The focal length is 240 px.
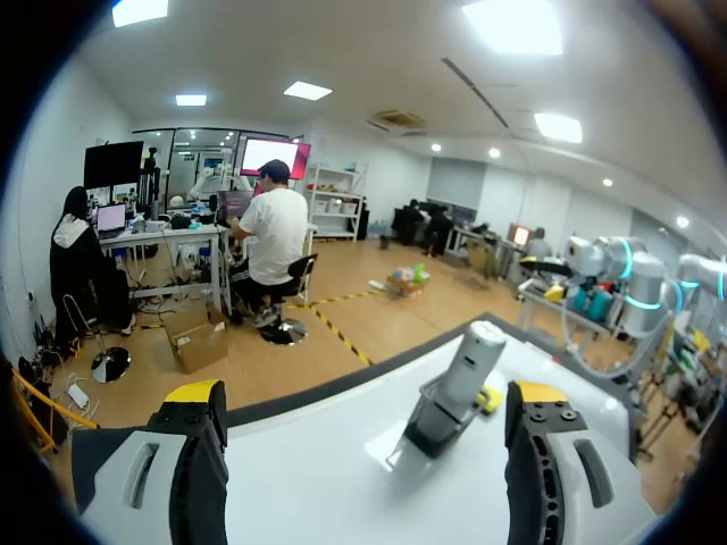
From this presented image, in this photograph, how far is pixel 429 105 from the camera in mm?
2701

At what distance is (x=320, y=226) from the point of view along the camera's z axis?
15.818 feet

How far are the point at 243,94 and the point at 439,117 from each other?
3296 millimetres

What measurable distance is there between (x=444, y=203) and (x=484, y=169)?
1.35 meters

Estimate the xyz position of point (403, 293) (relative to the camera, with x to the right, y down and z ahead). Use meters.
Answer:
(0.412, 0.150, 2.864)

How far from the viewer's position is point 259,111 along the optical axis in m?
3.60

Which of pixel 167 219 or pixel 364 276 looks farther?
pixel 364 276

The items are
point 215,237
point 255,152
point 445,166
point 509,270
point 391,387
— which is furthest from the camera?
point 445,166

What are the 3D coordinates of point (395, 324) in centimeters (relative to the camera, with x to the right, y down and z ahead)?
(24.4, 39.8, 218.7)

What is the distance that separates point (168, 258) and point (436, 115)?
456.1 cm

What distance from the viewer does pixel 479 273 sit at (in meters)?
3.66

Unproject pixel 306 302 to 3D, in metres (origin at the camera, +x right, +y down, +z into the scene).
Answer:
(-0.598, 0.205, 2.222)

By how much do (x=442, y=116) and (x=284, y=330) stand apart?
3.69 meters

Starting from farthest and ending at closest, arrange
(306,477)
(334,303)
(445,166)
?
(445,166) > (334,303) > (306,477)

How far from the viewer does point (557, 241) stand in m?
3.54

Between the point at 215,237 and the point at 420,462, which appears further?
the point at 215,237

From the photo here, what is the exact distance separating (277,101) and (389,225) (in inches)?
149.39

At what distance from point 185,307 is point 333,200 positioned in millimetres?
3610

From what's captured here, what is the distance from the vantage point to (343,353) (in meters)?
1.68

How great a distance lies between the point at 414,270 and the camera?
9.307 ft

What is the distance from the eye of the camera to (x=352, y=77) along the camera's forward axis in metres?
2.23

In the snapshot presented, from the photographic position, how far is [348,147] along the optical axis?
4.48 meters
